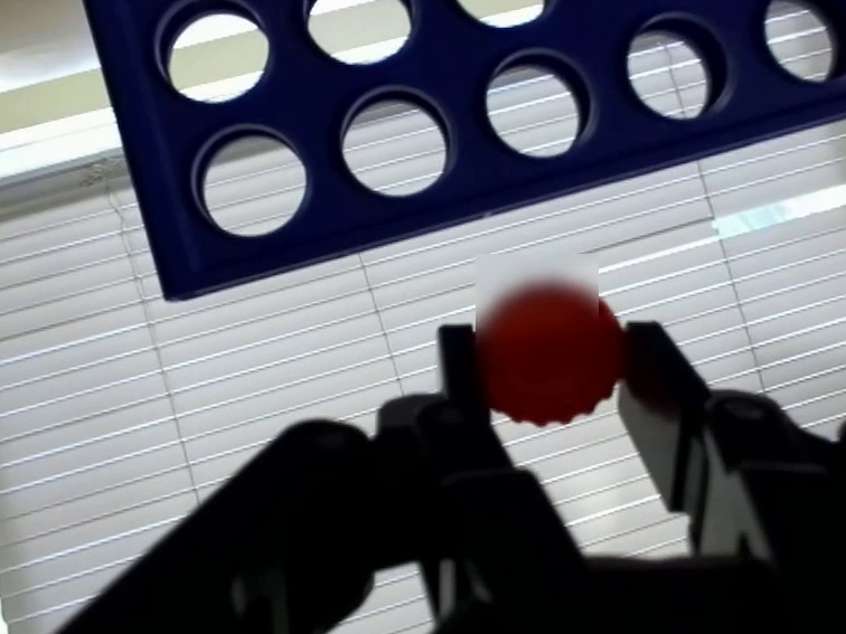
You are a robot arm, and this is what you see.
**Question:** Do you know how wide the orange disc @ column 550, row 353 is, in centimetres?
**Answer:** Somewhere near 2.9cm.

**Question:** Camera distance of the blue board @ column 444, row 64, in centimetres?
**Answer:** The camera is 19.0cm from the blue board @ column 444, row 64.

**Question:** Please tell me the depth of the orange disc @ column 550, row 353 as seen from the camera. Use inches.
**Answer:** 6.0in.

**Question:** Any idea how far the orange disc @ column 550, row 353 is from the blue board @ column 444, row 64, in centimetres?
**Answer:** roughly 7.5cm

